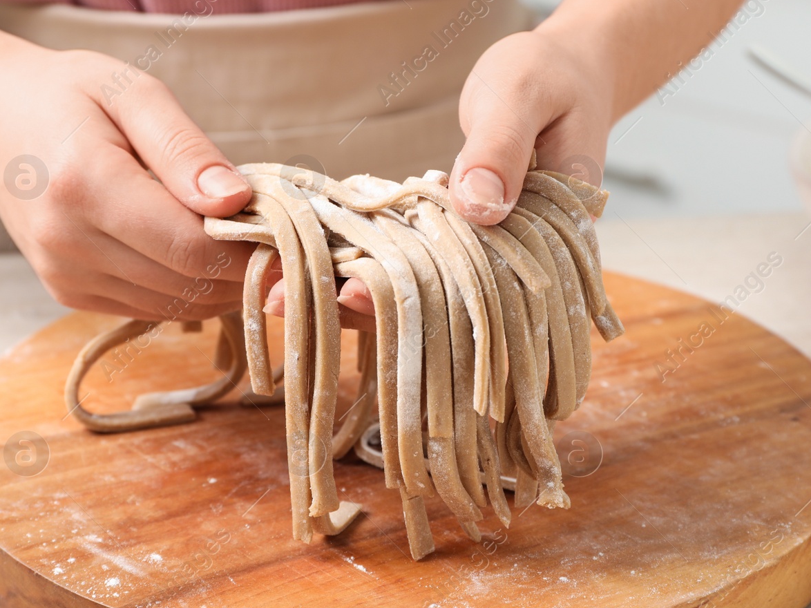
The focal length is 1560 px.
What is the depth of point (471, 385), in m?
0.566
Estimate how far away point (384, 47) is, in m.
0.780
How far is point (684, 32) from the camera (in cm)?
73.0
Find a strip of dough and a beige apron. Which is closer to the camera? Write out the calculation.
Strip of dough: pixel (291, 358), depth ≈ 56.5 cm
Beige apron: pixel (278, 85), depth ≈ 77.2 cm
Depths: 56.5 < 77.2
Answer: strip of dough
